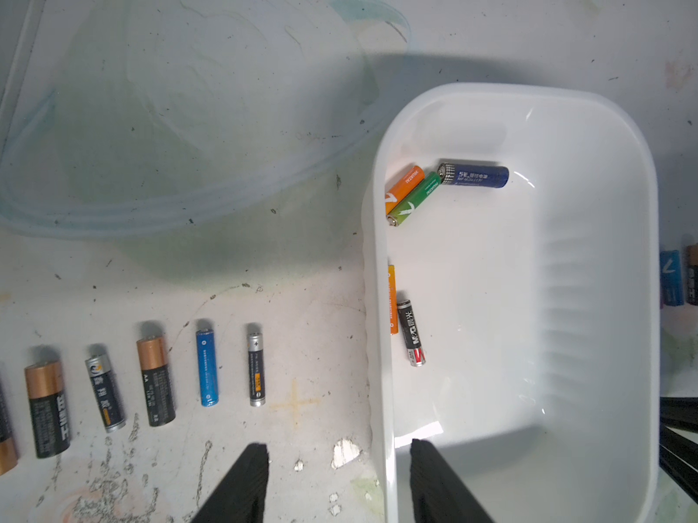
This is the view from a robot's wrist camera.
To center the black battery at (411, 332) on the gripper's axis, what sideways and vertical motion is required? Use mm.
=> Right by 47 millimetres / down by 33 millimetres
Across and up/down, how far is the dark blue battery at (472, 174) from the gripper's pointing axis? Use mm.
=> Right by 89 millimetres / up by 54 millimetres
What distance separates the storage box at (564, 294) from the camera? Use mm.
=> About 215 millimetres
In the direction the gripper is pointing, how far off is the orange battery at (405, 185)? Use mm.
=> About 134 millimetres
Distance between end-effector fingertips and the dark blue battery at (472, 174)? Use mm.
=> About 176 millimetres
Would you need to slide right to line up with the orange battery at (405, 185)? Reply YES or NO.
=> YES
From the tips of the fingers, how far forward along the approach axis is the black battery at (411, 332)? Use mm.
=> About 95 millimetres
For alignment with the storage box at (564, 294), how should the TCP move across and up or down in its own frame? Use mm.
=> Right by 164 millimetres / down by 22 millimetres
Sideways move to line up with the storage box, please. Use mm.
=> Right by 164 millimetres
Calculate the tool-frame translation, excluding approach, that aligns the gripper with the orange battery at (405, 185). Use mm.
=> Right by 42 millimetres / up by 49 millimetres
